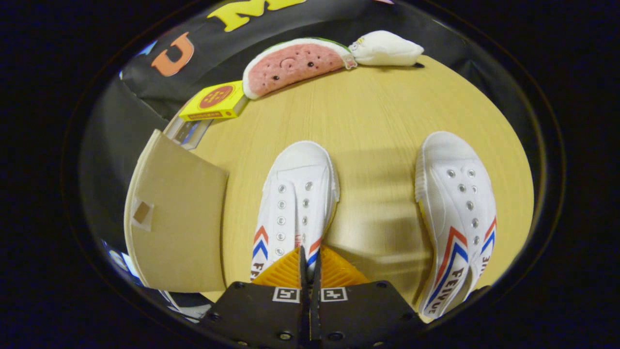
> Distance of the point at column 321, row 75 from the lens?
32.0 cm
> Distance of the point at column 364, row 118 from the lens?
21.8 cm
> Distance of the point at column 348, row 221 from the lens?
16.0 cm
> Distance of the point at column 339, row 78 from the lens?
29.3 cm
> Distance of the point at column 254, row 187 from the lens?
22.7 cm
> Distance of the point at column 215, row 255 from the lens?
17.7 cm
